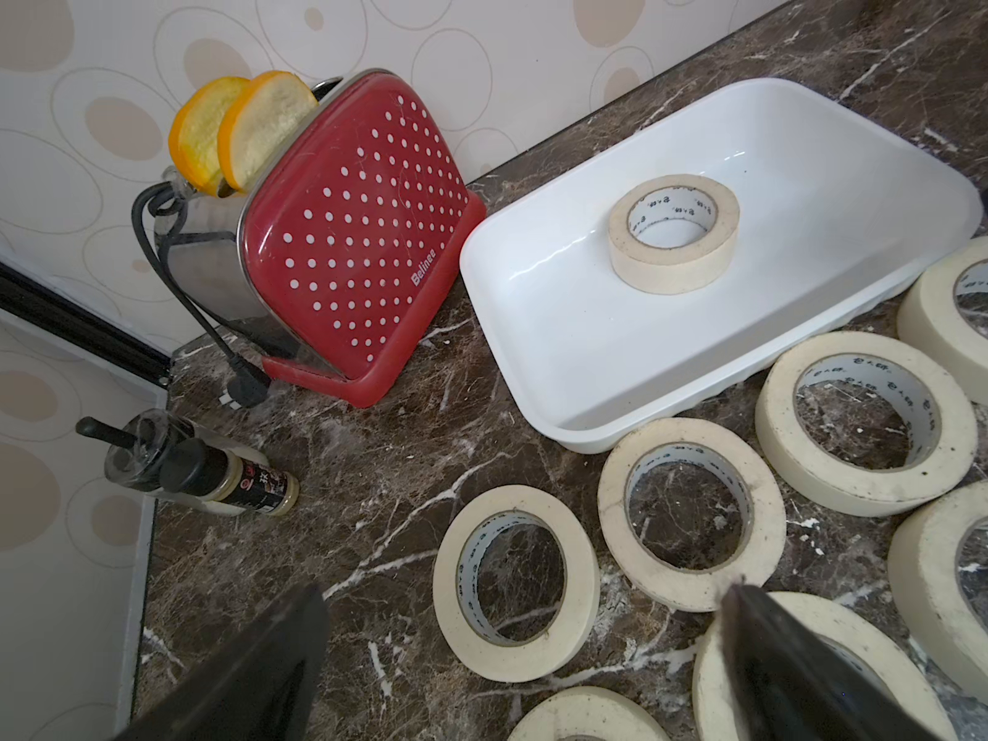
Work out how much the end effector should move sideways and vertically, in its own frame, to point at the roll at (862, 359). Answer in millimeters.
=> 239 millimeters right, 37 millimeters down
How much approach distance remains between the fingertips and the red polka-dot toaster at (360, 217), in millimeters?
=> 308 millimeters
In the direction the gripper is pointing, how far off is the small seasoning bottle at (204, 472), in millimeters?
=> 193 millimeters
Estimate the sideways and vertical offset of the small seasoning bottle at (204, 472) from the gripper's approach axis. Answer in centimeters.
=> 24.9 centimeters left, 12.5 centimeters down
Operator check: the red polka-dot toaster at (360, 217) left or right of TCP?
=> left
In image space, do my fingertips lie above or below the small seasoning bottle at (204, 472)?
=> below
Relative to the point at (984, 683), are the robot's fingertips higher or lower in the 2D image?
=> higher
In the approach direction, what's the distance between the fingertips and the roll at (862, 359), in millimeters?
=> 201 millimeters
